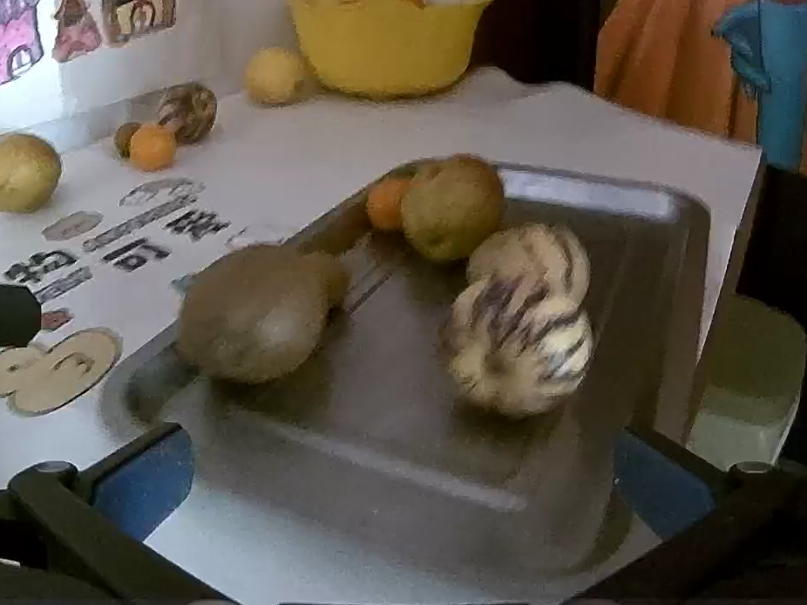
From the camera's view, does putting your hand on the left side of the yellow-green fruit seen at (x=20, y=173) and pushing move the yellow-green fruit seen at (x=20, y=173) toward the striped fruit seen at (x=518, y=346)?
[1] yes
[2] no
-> 1
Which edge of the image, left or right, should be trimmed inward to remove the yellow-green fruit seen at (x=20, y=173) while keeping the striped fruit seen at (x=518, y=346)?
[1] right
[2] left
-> 2
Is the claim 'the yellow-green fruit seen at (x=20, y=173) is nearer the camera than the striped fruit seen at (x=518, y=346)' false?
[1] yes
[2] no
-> 1
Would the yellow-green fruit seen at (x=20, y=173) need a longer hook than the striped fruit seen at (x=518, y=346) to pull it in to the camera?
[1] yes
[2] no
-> 1
